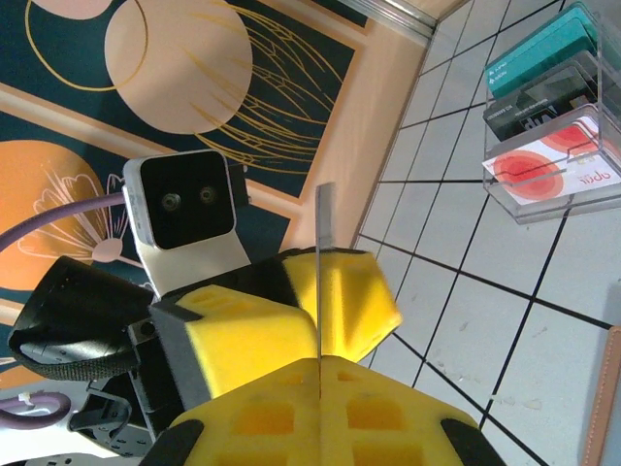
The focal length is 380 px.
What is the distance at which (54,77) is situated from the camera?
63.2 centimetres

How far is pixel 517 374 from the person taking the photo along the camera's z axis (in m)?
0.293

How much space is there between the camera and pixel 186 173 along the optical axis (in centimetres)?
17.8

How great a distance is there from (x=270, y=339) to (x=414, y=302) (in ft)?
1.231

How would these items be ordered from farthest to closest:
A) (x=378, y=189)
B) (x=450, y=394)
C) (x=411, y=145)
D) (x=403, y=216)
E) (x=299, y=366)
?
(x=378, y=189) > (x=411, y=145) > (x=403, y=216) > (x=450, y=394) > (x=299, y=366)

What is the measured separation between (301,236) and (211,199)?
0.578 metres

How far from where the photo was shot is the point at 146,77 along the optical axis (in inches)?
26.16

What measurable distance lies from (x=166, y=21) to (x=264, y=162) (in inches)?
11.54

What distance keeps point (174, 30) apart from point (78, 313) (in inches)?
24.51

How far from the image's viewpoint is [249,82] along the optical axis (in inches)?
27.75

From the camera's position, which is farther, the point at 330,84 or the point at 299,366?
the point at 330,84

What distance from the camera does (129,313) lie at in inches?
8.69

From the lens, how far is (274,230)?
75.0cm

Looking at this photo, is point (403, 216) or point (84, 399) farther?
point (403, 216)

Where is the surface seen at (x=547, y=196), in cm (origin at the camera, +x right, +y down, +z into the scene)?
(19.2, -3.3, 30.7)

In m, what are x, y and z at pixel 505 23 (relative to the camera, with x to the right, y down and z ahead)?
(0.243, -0.266, 0.474)

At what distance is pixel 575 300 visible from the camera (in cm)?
26.9
